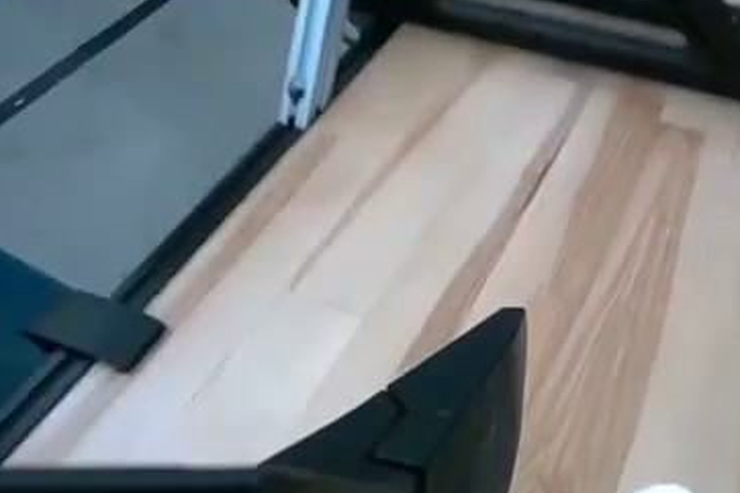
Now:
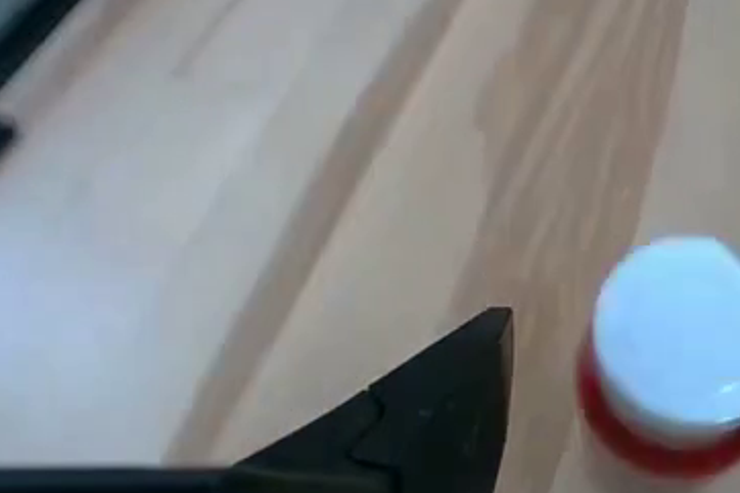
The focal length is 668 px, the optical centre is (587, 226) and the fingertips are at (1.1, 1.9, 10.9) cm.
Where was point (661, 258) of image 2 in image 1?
out of view
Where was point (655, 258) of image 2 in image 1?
out of view
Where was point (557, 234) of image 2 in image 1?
[575, 437]
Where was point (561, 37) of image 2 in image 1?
[581, 278]
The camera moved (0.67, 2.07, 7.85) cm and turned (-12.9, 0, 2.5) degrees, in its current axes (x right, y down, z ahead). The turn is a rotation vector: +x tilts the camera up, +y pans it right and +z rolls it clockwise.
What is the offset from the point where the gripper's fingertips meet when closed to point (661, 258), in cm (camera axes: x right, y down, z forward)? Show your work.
Same point in image 1: out of view, so can't triangulate
Depth by eye ≈ 9.6 cm
Right of the camera = (x - centre x) · depth / focal length = (661 - 587) · 9.6 / 668 = 1.1 cm
Down from the camera = (y - centre y) · depth / focal length = (258 - 226) · 9.6 / 668 = 0.5 cm
From the fingertips = (right, down, depth) - fingertips = (1.1, 0.5, 9.6) - (1.1, 1.9, 10.9) = (0.0, -1.4, -1.3) cm
If I closed now, would that point be between the fingertips? maybe
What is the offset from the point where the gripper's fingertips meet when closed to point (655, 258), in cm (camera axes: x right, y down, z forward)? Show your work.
Same point in image 1: out of view, so can't triangulate
Depth by eye ≈ 9.6 cm
Right of the camera = (x - centre x) · depth / focal length = (655 - 587) · 9.6 / 668 = 1.0 cm
Down from the camera = (y - centre y) · depth / focal length = (258 - 226) · 9.6 / 668 = 0.5 cm
From the fingertips = (right, down, depth) - fingertips = (1.0, 0.5, 9.6) - (1.1, 1.9, 10.9) = (-0.1, -1.4, -1.3) cm
If I closed now, would that point be between the fingertips? maybe
